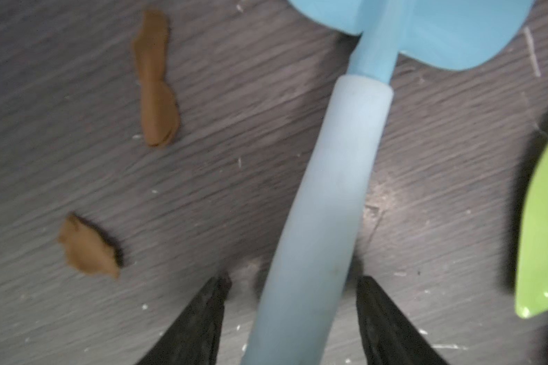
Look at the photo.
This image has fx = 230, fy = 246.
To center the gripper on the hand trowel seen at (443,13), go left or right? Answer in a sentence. Compared with the jaws, the hand trowel seen at (443,13) is off to the right.
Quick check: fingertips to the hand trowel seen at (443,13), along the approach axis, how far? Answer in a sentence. Along the tool axis, the hand trowel seen at (443,13) sits beyond the tool tip by 1.6 centimetres.
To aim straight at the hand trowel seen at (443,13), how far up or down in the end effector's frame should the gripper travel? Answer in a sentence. In the wrist view, the vertical jog that puts the tool tip in line with the hand trowel seen at (443,13) is 9.3 centimetres up.
